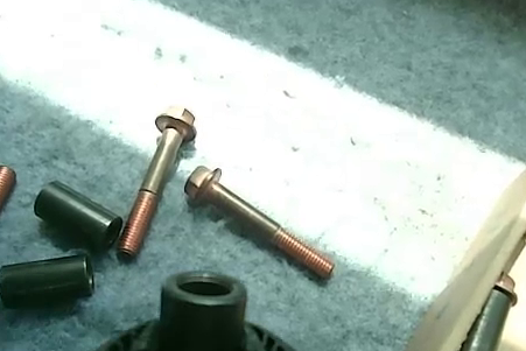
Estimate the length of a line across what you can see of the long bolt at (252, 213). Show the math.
Physical span ≈ 7.3 cm
Edge pixels: (189, 176), (330, 259)
Span in the image = √((330 - 189)² + (259 - 176)²) = 164 px
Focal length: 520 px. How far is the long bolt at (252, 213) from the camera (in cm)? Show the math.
Distance from the camera = focal length · physical span / span in the image = 520 · 7.3 / 164 = 23.1 cm
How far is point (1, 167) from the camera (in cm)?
23.6
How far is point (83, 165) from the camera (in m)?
0.25
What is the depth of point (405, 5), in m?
0.31
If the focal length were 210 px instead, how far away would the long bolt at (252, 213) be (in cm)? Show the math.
Distance from the camera = focal length · physical span / span in the image = 210 · 7.3 / 164 = 9.3 cm
